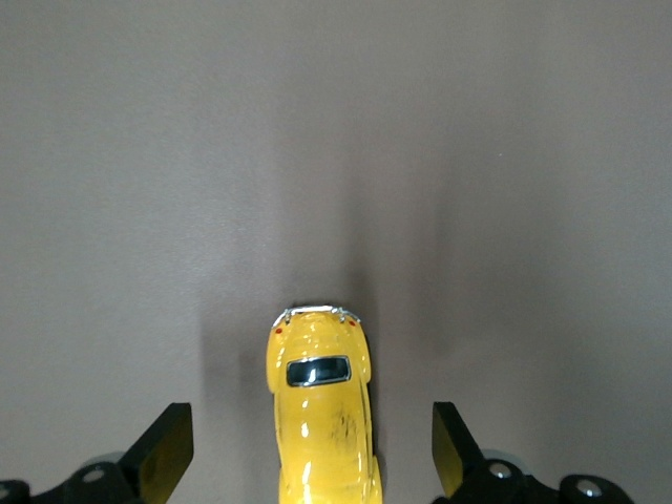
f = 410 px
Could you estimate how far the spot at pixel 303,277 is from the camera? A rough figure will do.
19 cm
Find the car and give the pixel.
320,410
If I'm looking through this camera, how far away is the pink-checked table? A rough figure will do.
pink-checked table not found
